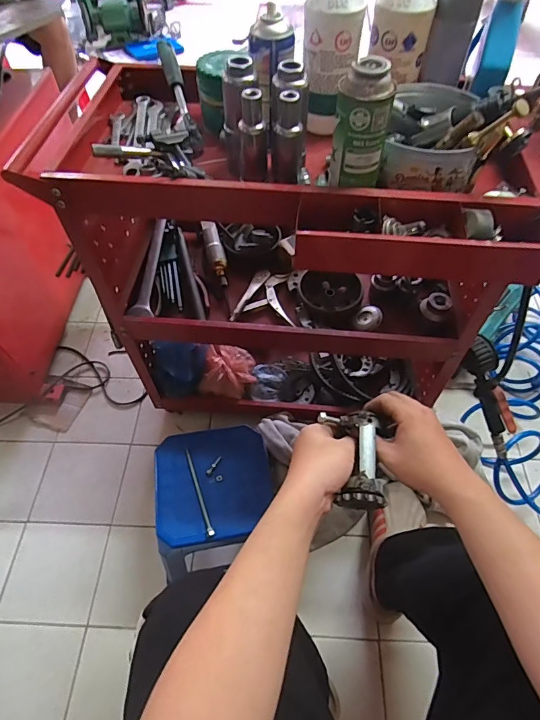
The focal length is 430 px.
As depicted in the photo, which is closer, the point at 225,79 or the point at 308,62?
the point at 225,79

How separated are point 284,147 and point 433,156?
0.192 m

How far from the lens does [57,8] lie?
99.0 cm

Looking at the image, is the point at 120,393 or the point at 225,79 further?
the point at 120,393

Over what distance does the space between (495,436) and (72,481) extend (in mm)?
995

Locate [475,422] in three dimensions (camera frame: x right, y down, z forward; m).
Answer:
(0.497, 0.151, 1.034)

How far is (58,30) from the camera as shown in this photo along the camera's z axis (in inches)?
63.81

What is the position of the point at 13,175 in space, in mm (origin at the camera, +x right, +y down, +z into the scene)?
(-342, -246, 570)

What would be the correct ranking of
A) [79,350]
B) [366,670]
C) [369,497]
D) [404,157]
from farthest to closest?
[79,350] → [366,670] → [404,157] → [369,497]

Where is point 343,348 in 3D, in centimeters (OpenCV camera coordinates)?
(19.5, -2.9, 113.3)

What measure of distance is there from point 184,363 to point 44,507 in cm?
49.1

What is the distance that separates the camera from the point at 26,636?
34.74 inches

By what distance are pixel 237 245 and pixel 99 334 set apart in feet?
2.010

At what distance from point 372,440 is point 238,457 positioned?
38.5 centimetres

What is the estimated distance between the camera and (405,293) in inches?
33.19

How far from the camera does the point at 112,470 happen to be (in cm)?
108.4

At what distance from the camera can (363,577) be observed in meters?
0.932

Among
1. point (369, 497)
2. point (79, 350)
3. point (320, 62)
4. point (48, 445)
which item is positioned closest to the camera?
point (369, 497)

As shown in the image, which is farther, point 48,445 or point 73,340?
point 73,340

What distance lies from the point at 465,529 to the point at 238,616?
0.797 ft

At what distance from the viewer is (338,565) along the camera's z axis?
3.106ft

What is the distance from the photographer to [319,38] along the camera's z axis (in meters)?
0.622

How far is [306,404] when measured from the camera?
1.055 metres
